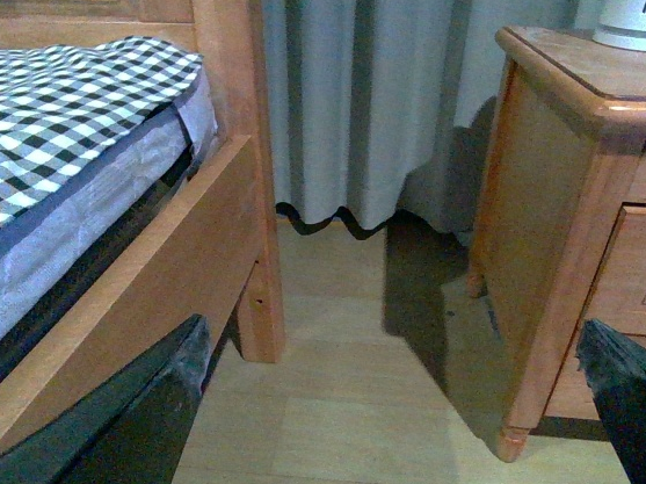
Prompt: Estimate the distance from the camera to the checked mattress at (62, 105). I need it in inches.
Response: about 12.9 inches

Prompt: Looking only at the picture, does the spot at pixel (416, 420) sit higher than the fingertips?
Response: no

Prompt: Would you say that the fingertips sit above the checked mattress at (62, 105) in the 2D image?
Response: no

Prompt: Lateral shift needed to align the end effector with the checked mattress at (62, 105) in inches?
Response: 8.5 inches left

